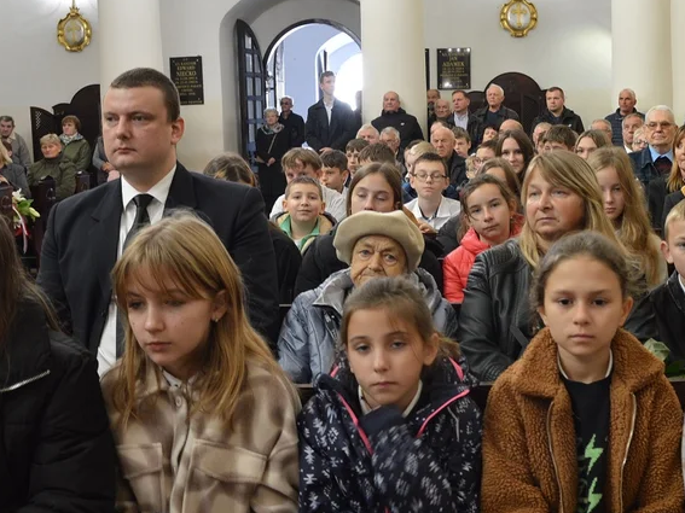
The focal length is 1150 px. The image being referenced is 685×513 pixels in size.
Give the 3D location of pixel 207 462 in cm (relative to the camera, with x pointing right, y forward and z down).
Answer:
(-29, 253, 45)

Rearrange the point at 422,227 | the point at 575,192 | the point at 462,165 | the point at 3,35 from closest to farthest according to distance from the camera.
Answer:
the point at 575,192 → the point at 422,227 → the point at 462,165 → the point at 3,35

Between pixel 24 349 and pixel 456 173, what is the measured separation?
7.57 meters

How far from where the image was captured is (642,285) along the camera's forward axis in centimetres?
387

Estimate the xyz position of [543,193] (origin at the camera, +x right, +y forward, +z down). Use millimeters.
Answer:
(664, 3773, -209)

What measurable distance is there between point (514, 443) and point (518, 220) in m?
2.48

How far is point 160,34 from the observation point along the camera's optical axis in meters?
15.2

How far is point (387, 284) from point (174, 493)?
660 millimetres

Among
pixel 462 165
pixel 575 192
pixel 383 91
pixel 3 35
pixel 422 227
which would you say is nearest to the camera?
pixel 575 192

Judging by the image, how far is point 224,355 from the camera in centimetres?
264

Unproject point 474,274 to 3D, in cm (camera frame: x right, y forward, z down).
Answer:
(43, 374, 6)

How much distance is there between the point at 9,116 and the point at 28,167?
6.09 ft

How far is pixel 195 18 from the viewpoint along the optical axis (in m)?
17.6

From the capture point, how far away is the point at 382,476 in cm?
245

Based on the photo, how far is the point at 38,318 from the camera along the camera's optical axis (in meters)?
2.64

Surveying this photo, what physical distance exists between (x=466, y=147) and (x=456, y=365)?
7518 millimetres

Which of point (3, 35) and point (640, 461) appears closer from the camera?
point (640, 461)

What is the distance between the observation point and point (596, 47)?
54.4 ft

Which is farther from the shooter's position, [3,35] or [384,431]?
[3,35]

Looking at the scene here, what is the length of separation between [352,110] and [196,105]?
259 cm

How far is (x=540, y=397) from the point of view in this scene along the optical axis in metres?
2.56

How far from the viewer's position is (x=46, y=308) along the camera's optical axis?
270cm

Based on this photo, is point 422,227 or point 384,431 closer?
point 384,431
